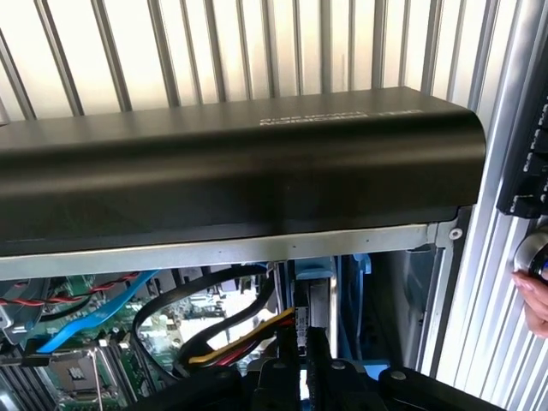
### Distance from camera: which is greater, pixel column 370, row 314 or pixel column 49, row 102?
Pixel column 49, row 102.

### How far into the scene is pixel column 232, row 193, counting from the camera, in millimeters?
117 mm.

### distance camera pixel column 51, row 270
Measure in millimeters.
131 mm.

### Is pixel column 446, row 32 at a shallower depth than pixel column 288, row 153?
No.

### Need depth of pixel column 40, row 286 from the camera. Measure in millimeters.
178 mm.

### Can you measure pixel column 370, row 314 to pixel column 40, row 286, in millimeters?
191 mm.

